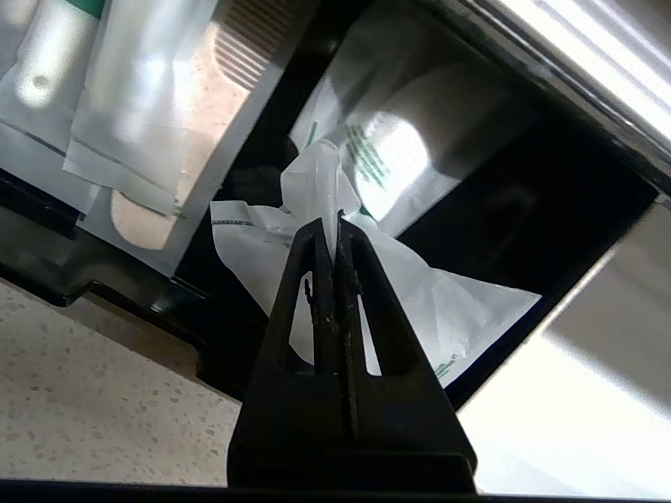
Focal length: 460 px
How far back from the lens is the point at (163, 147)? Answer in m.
0.156 m
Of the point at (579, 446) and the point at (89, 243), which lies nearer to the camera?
the point at (89, 243)
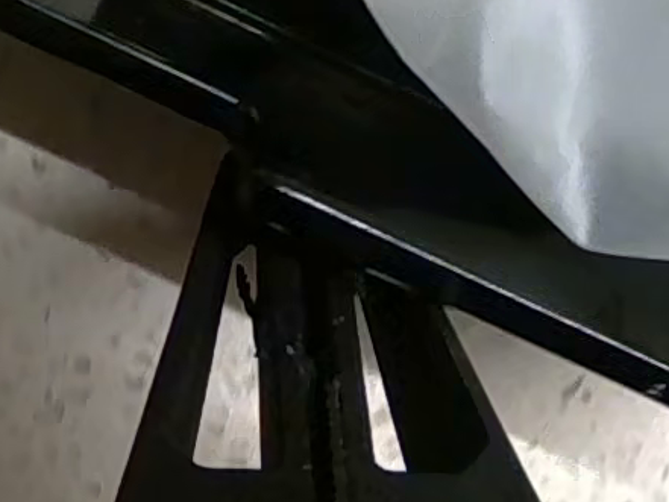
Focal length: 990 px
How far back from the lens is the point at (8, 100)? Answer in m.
0.145 m
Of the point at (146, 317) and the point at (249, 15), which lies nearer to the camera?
the point at (249, 15)
